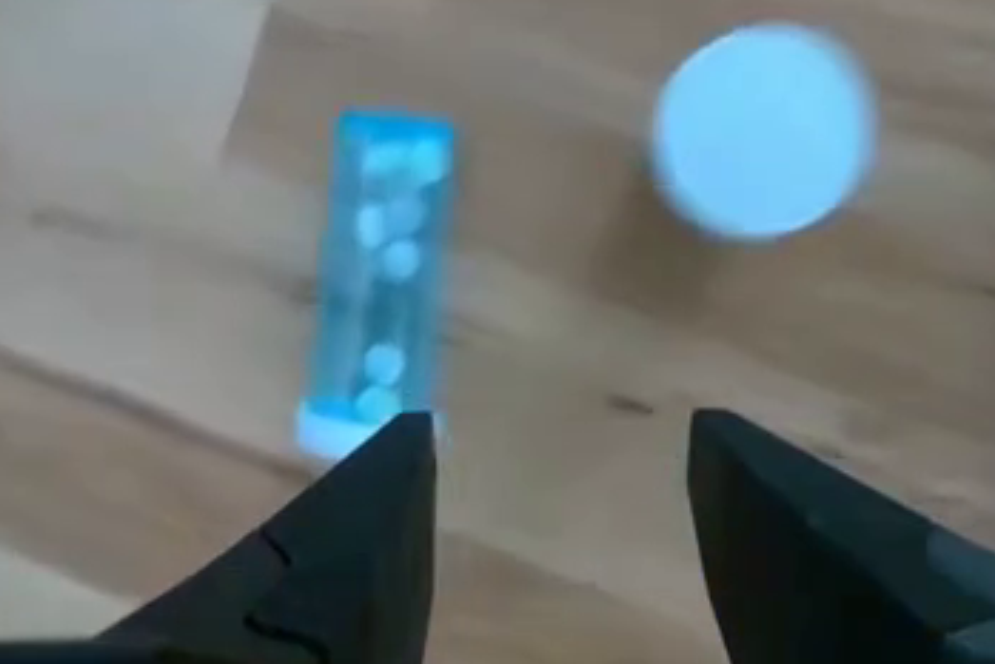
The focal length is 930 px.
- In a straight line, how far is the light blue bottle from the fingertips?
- I'd put it at 3.3 in.
